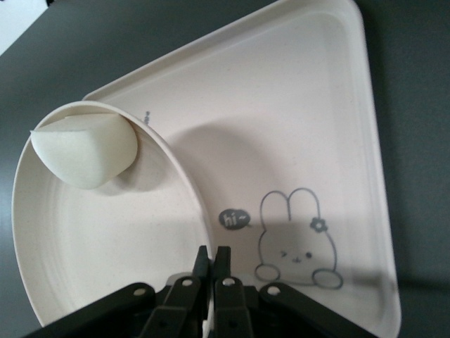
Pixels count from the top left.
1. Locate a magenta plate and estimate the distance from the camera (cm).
I don't see the magenta plate anywhere in the frame.
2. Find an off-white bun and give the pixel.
<86, 149>
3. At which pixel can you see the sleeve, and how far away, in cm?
No sleeve in view, so I can't say.
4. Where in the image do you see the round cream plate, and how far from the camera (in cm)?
<105, 239>, 20 cm
